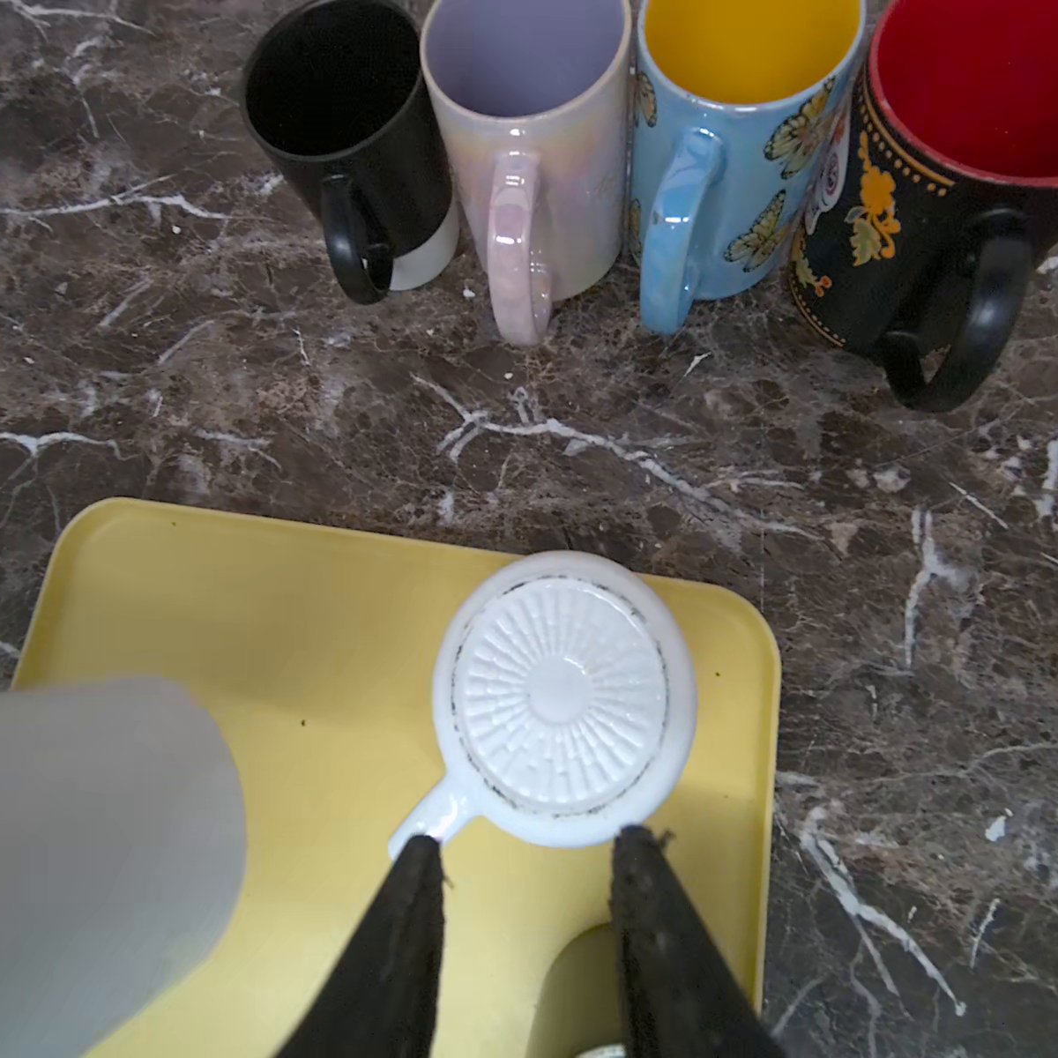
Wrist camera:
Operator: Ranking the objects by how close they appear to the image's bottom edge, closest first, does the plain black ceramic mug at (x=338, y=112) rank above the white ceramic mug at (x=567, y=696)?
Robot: No
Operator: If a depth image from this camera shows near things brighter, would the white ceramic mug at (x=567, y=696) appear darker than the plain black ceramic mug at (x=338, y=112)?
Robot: No
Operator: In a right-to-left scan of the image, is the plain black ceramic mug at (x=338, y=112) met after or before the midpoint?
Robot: After
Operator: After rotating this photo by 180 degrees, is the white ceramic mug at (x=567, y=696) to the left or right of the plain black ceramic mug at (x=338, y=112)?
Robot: Left
